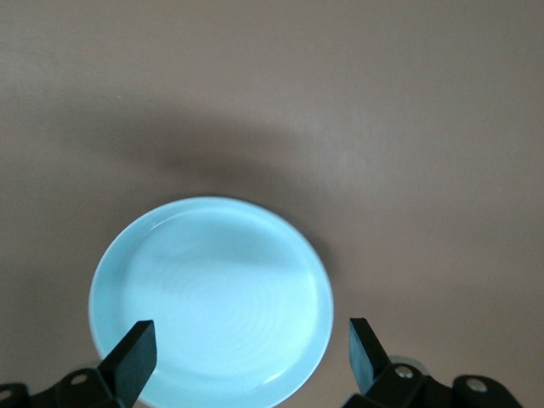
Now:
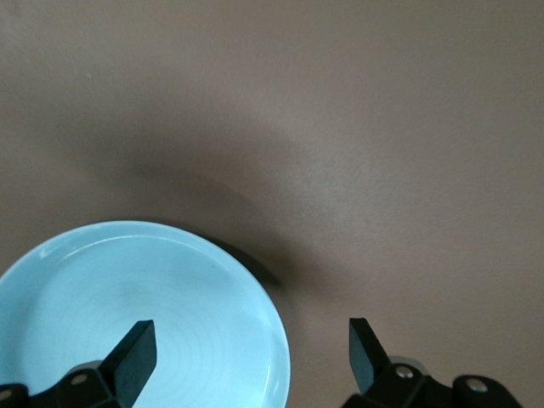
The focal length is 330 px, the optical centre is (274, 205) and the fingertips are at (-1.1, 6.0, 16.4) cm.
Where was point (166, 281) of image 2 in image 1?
[219, 250]
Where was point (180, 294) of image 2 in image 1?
[232, 260]
